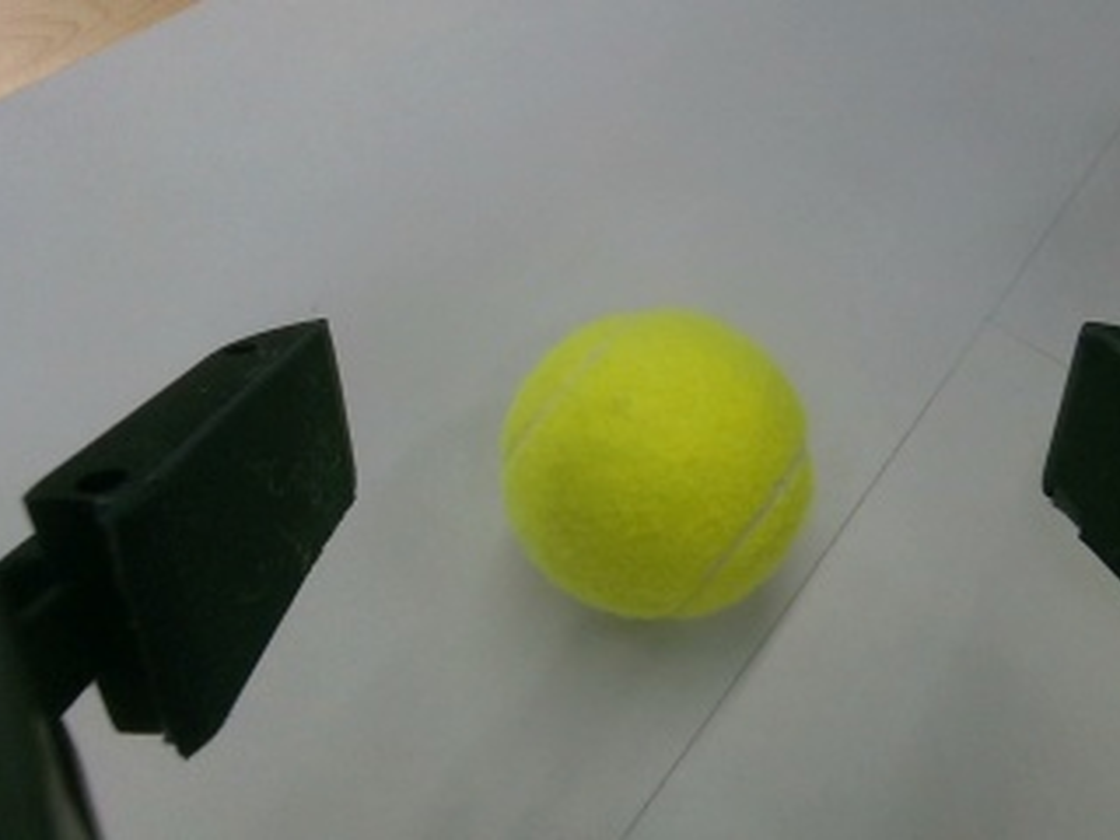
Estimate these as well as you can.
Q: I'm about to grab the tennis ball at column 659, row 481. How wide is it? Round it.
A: About 6 cm
